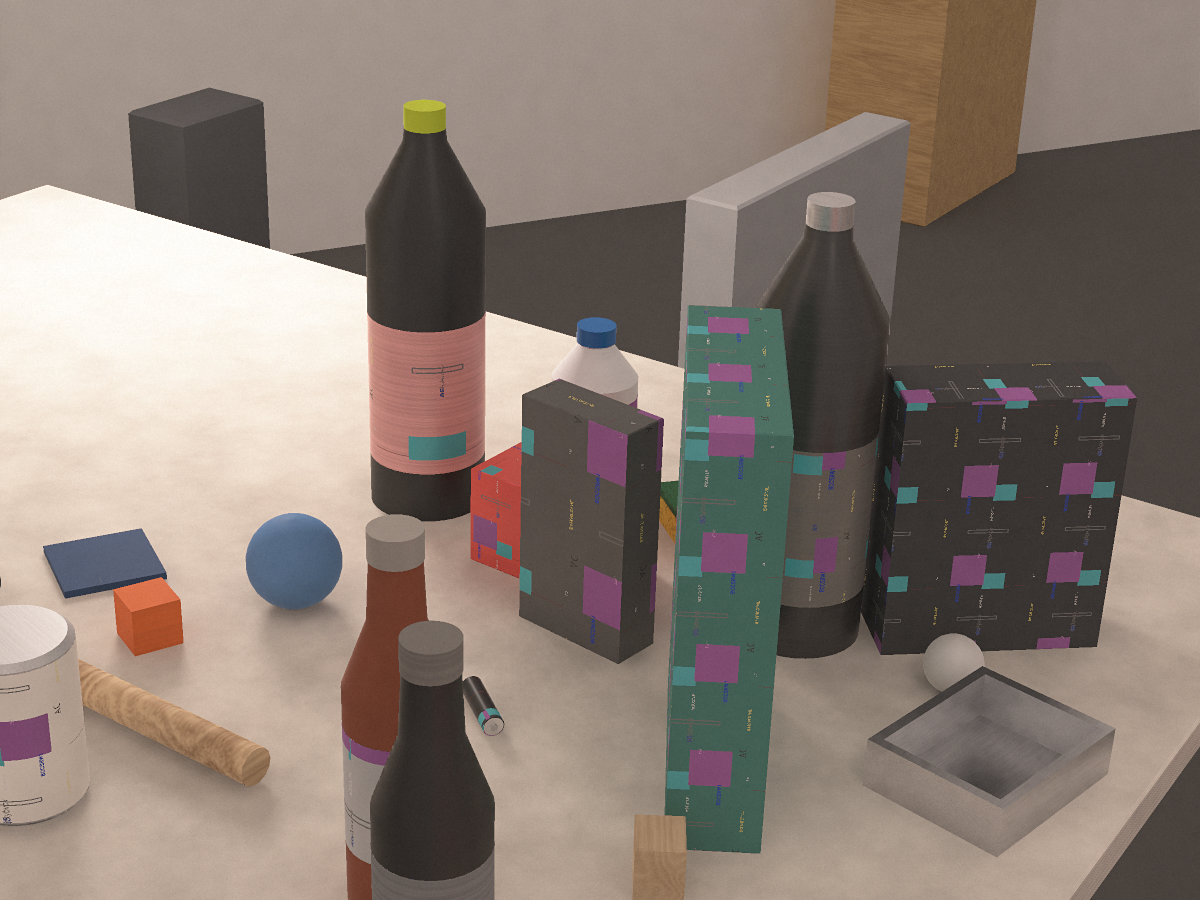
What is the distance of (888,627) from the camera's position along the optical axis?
4.410 ft

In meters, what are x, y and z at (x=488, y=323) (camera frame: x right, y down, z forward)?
(-0.105, -0.119, 1.867)

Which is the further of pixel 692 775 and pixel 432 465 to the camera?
pixel 432 465

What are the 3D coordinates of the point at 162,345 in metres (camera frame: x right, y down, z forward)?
(-0.395, -0.094, 1.797)

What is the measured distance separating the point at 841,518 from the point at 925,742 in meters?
0.158

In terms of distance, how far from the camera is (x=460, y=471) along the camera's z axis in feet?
4.923

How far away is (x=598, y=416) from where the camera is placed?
1282mm

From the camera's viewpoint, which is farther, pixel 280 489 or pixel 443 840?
pixel 280 489

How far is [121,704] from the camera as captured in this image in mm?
1235

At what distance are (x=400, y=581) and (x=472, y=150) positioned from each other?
3.233m

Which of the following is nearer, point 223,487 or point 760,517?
point 760,517

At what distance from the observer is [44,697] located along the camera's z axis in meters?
1.124

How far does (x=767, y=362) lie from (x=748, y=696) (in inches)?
7.37

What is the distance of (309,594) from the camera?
4.455ft

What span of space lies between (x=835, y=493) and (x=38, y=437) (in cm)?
69.3

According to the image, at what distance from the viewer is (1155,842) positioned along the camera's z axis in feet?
7.767

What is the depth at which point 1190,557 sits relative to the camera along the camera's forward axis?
4.899 ft
